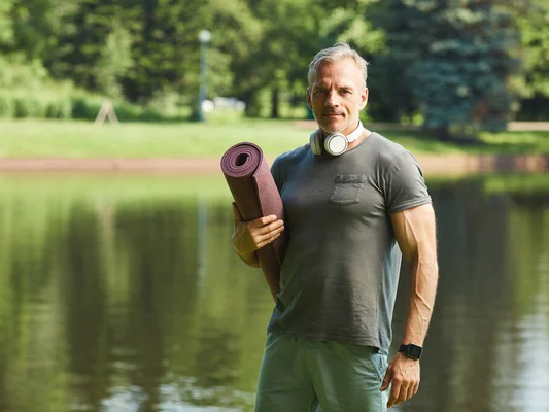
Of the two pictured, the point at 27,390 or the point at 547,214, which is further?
the point at 547,214

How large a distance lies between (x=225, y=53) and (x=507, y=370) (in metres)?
64.0

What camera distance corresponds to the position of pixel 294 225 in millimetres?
4176

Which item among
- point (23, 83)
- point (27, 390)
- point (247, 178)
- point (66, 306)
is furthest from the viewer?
point (23, 83)

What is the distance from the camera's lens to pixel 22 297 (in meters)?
12.6

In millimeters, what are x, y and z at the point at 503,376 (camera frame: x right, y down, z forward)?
(1606, 1197, 8925)

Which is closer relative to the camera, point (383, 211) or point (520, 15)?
point (383, 211)

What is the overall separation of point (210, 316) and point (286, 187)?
7467 millimetres

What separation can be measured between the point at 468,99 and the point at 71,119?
15.6 meters

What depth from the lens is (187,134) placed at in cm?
4092

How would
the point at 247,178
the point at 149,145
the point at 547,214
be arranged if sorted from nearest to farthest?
1. the point at 247,178
2. the point at 547,214
3. the point at 149,145

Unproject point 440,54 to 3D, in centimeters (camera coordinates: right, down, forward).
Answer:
(665, -609, 5092)

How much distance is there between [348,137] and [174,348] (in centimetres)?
610

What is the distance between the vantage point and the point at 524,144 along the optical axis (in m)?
48.7

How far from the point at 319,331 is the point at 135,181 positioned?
89.0 ft

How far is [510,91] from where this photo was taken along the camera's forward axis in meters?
51.8

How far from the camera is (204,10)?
6604cm

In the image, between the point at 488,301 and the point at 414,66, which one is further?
the point at 414,66

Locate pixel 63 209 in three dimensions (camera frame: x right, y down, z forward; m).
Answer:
(-3.76, 0.06, 22.55)

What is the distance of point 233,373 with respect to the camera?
9006mm

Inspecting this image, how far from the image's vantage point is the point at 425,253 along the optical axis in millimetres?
4089

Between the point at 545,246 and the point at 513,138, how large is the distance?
34016 millimetres

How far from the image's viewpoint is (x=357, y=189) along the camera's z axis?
405 centimetres
